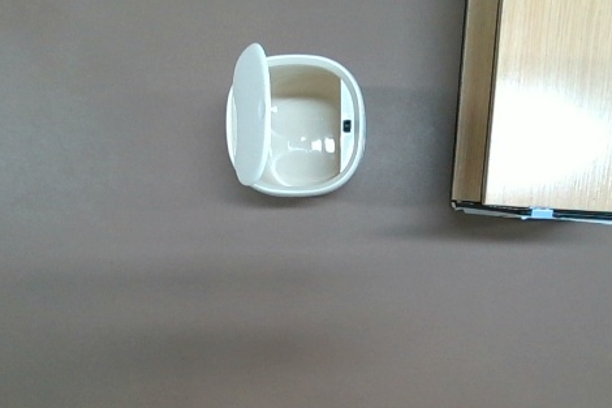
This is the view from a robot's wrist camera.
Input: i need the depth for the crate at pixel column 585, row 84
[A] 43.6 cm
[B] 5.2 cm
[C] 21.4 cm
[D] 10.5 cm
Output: [A] 43.6 cm
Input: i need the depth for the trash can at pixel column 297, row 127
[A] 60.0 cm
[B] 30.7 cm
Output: [A] 60.0 cm
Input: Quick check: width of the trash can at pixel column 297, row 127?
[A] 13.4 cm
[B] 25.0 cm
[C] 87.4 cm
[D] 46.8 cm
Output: [A] 13.4 cm
